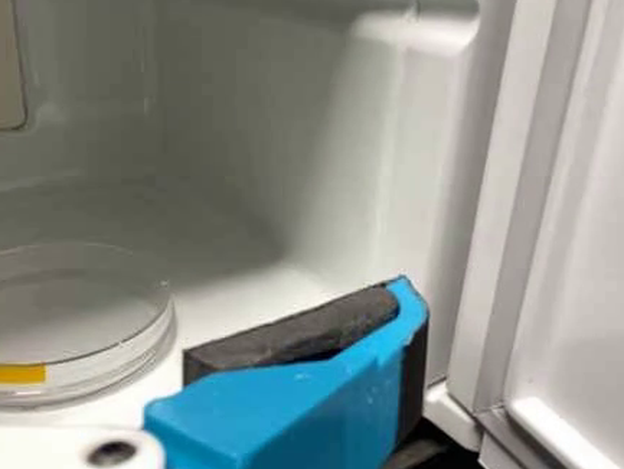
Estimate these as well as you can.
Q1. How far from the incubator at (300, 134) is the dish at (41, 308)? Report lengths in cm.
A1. 15 centimetres

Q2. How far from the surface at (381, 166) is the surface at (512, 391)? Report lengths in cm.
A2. 11 centimetres

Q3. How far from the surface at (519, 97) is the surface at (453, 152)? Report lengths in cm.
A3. 4 centimetres

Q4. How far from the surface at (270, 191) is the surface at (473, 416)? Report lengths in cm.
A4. 16 centimetres

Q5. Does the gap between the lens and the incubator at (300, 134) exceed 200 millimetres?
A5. Yes

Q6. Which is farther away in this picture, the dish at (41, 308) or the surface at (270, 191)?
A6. The surface at (270, 191)

